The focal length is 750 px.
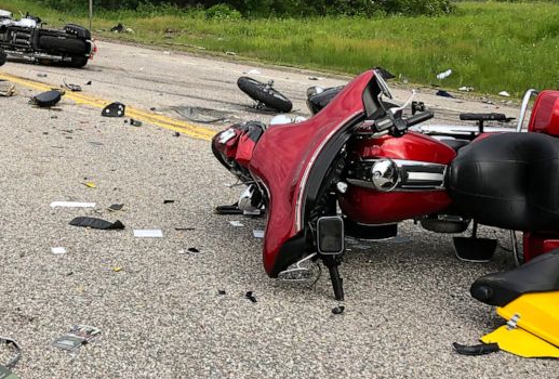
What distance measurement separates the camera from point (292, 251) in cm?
382

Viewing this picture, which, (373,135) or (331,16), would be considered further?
(331,16)

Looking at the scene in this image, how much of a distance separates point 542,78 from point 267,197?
943 centimetres

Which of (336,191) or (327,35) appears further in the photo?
(327,35)

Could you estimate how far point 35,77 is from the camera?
11.1m

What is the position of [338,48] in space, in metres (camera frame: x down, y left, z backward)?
(-3.05, -1.27, -16.23)

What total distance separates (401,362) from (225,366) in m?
0.75

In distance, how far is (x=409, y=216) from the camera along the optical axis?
4189 millimetres

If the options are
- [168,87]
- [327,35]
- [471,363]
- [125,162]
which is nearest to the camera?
[471,363]

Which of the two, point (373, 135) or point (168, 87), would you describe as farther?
point (168, 87)

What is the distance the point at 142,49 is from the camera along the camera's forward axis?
57.2ft

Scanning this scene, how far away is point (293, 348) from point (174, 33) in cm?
1884

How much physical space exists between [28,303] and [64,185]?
223cm

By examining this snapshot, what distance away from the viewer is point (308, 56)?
15.6 m

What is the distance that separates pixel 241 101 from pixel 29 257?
20.1 ft

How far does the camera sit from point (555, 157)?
3.72 meters

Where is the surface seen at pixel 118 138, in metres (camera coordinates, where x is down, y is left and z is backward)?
(-0.52, 1.63, -7.49)

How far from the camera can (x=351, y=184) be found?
4.06 meters

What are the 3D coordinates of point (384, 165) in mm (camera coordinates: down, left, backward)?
(-128, -530, -3907)

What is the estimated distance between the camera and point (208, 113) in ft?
29.6

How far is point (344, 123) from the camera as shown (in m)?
3.87

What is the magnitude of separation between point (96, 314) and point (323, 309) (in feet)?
3.63

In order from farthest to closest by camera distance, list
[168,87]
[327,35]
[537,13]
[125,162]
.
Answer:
1. [537,13]
2. [327,35]
3. [168,87]
4. [125,162]
